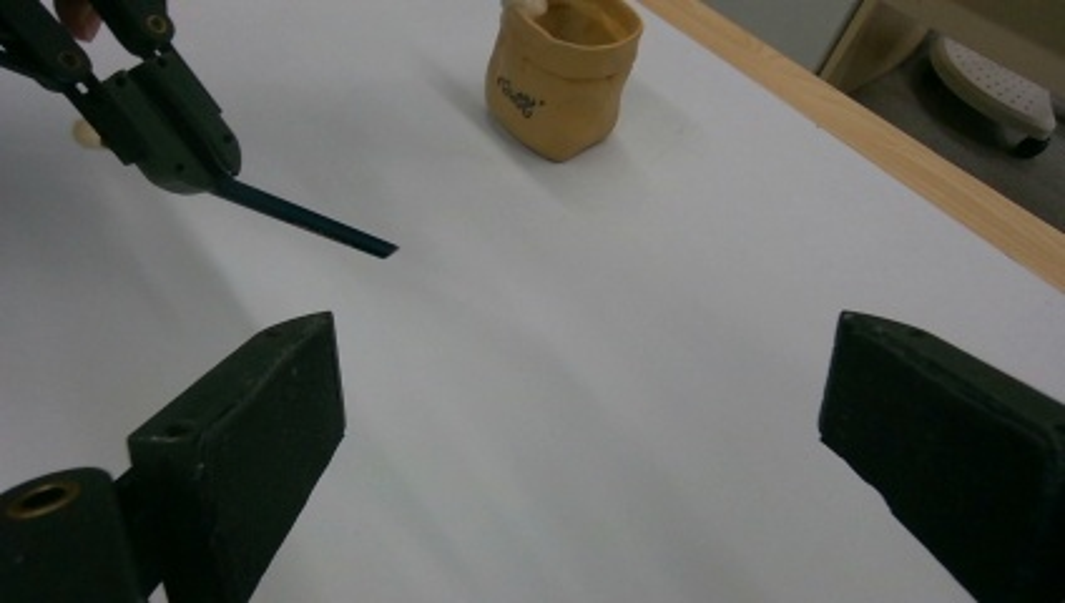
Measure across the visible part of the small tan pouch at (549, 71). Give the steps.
Real size ≈ 7.8 cm
Opposite edges: (490, 56), (621, 89)
Size in the image = √((621 - 490)² + (89 - 56)²) = 135 px
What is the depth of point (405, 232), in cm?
28.8
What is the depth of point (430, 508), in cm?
21.0
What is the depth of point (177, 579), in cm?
6.1
